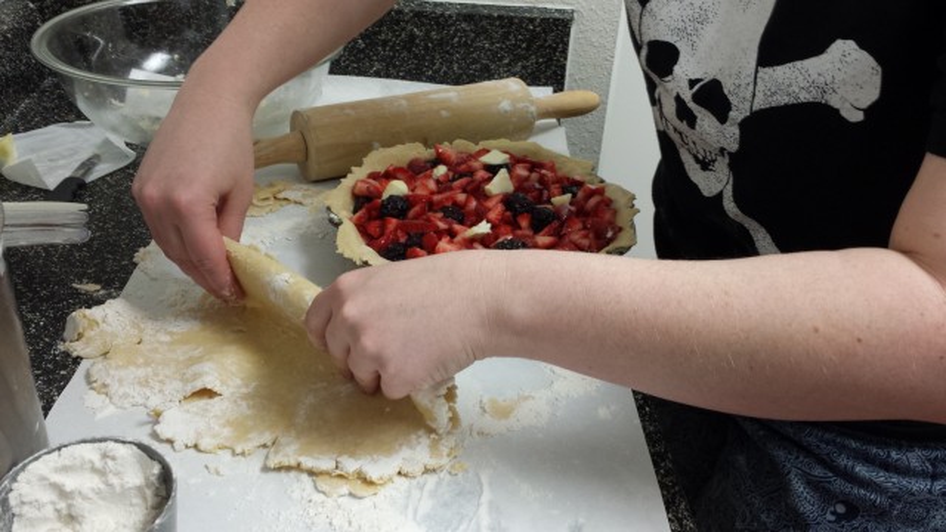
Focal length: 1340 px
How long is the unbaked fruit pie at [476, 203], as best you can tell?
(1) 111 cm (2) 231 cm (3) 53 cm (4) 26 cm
4
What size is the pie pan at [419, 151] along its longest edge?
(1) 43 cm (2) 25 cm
2
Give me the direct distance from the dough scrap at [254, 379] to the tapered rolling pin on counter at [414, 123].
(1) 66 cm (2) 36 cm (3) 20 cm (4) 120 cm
2
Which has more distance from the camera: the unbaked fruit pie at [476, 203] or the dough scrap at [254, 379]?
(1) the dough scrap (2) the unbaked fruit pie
2
